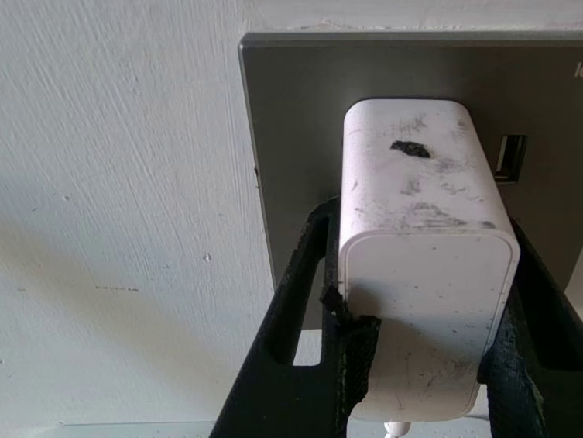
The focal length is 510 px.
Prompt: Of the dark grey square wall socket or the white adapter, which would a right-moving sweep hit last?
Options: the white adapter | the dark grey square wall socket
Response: the dark grey square wall socket

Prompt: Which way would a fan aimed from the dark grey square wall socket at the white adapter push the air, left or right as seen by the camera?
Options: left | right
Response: left

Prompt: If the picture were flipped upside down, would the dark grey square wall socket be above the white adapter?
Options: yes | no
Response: no

